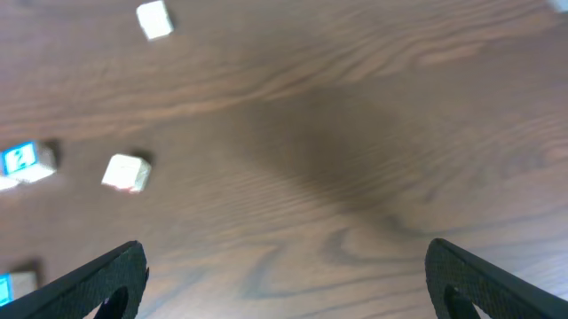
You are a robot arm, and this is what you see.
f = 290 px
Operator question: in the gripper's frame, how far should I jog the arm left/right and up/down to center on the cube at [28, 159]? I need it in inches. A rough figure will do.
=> Left by 10 inches and down by 2 inches
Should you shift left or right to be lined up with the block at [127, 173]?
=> Left
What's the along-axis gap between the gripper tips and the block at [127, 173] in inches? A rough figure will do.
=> 8 inches
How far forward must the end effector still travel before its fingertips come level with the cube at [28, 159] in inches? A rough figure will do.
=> 8 inches
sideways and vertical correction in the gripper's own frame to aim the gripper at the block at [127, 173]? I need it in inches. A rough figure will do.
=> Left by 6 inches and down by 3 inches
